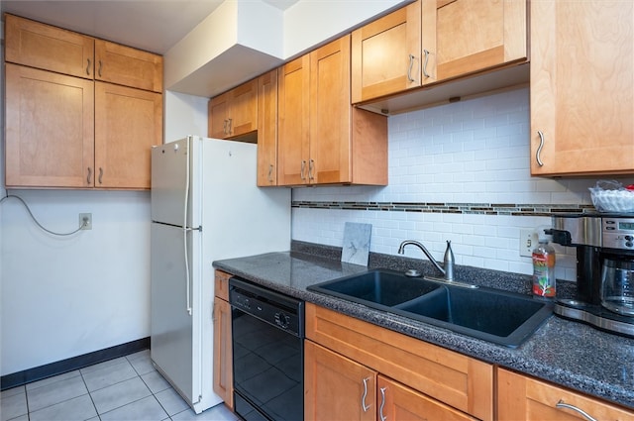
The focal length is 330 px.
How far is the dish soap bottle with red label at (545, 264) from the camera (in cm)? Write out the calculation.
Opposite edges: (543, 229), (543, 298)
Physical size ≈ 26.7 cm
Size in the image = 298 - 229 = 69 px
Distance from the camera = focal length * physical size / size in the image = 330 * 26.7 / 69 = 127.7 cm
